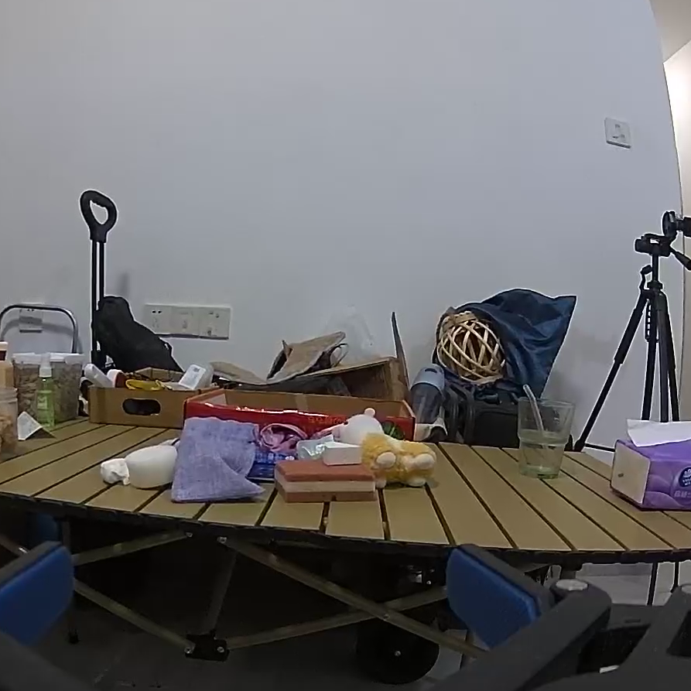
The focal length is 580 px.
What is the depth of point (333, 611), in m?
0.67
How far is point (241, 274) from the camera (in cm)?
157.2
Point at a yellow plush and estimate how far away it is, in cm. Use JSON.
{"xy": [398, 460], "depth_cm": 66.5}
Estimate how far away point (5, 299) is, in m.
1.67
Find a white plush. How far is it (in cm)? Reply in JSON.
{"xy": [358, 431], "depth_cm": 70.4}
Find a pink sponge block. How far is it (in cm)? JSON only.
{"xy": [325, 479], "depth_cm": 60.7}
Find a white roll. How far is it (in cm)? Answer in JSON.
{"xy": [145, 467], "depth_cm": 61.5}
